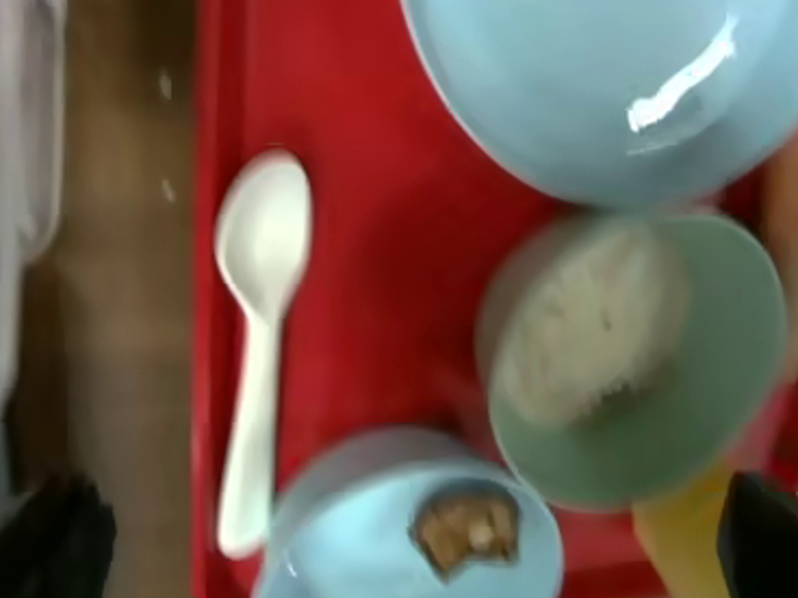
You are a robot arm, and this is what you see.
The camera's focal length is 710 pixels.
Operator: side-to-side offset of the light blue bowl near x=350, y=590 from fingertips
[centimeters]
Robot: Left 2.7 cm
Operator: Figure out if the end effector must move up or down in its own image frame to point at the light blue bowl near x=350, y=590.
Robot: Down
Operator: What's the approach distance from the fingertips to the light blue bowl near x=350, y=590 (centimeters)?
Robot: About 13.7 cm
